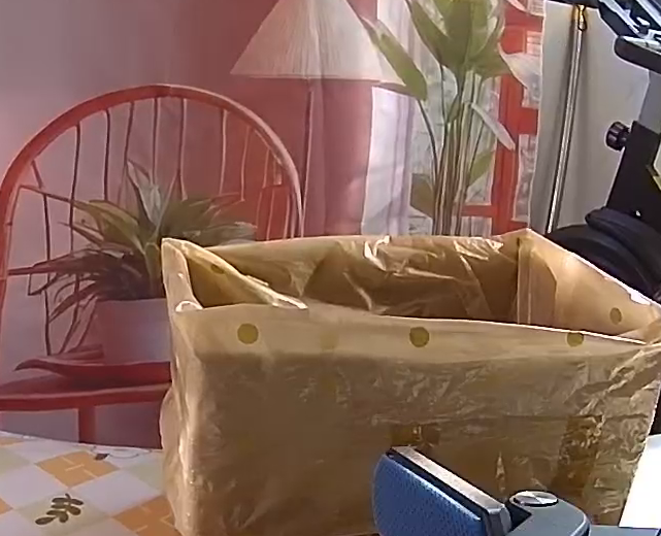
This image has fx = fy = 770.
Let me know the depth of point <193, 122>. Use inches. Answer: 33.9
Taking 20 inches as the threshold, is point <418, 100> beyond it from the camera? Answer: Yep.
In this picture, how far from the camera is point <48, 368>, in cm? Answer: 83.7
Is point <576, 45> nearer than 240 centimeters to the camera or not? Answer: Yep.
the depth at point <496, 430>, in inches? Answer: 16.5
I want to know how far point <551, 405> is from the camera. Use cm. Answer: 42.2
